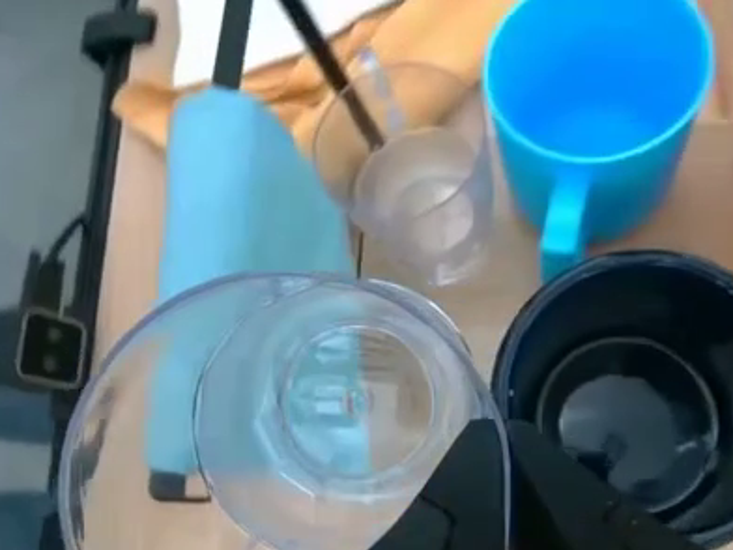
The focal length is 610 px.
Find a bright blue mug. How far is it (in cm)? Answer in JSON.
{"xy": [597, 66], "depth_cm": 27.1}
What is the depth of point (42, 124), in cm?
156.6
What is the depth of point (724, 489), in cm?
22.4
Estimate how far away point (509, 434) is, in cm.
9.8
